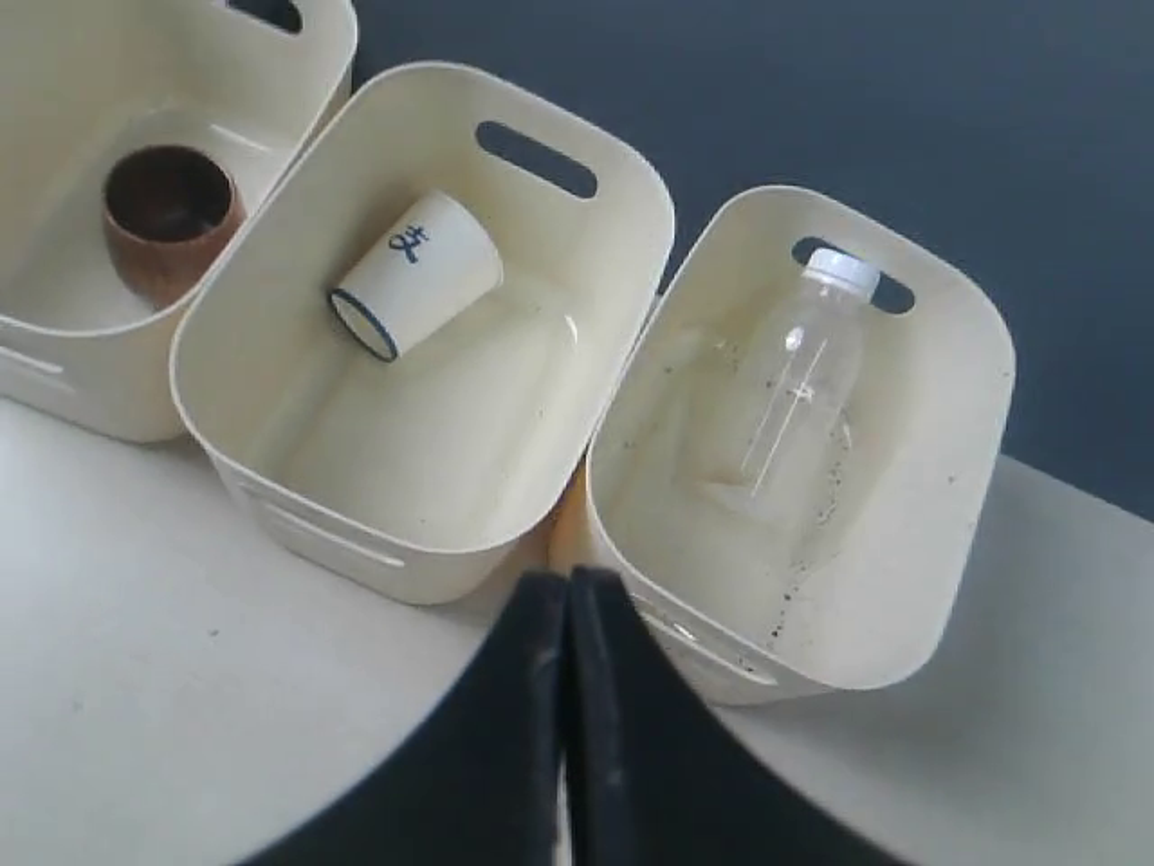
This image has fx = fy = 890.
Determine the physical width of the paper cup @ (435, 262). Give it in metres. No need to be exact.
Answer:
0.06 metres
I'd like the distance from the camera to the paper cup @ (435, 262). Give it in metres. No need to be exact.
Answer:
0.51 metres
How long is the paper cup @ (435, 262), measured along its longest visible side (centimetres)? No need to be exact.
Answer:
10 centimetres
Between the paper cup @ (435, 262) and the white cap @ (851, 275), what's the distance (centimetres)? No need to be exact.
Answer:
23 centimetres
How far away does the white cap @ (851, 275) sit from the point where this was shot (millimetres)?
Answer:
491 millimetres
